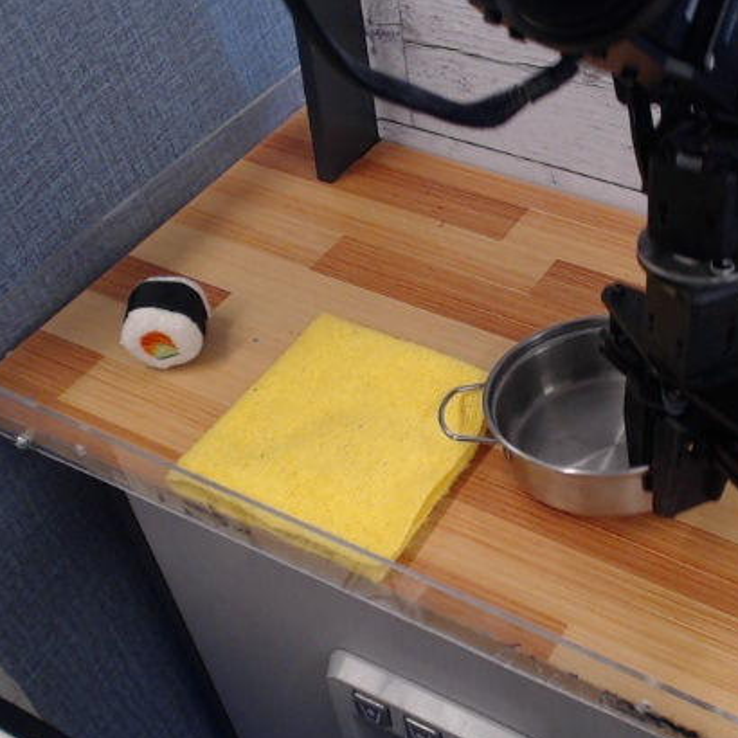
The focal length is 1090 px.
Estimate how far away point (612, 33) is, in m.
0.237
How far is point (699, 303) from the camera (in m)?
0.338
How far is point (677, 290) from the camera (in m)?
0.343
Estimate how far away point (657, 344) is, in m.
0.367
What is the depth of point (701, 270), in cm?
32.9
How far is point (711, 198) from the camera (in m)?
0.319
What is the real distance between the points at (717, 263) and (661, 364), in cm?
4.9
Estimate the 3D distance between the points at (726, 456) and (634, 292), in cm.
7.5
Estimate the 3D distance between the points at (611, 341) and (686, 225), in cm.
9.4
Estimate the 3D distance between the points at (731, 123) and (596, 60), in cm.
5.9
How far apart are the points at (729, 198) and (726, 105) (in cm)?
3.4
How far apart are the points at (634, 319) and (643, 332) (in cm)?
0.8
